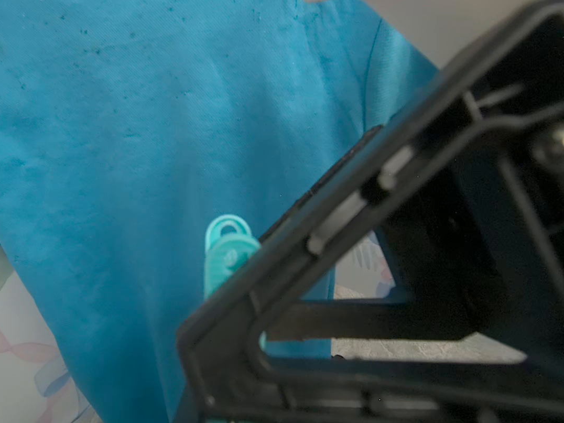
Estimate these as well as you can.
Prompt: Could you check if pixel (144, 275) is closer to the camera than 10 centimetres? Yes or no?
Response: no

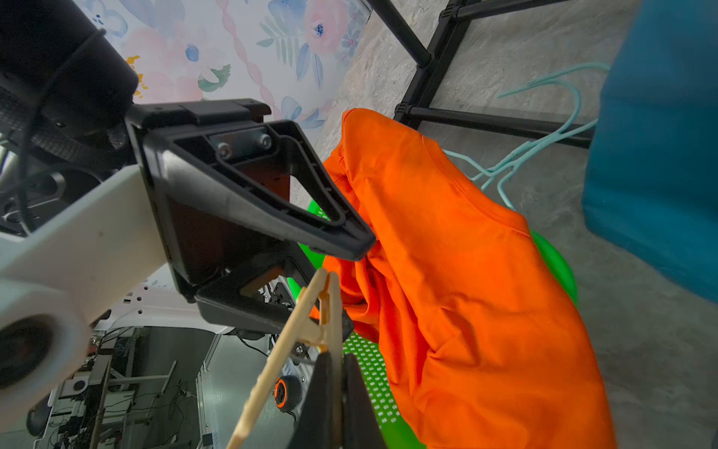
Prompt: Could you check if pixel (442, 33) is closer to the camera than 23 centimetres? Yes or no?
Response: no

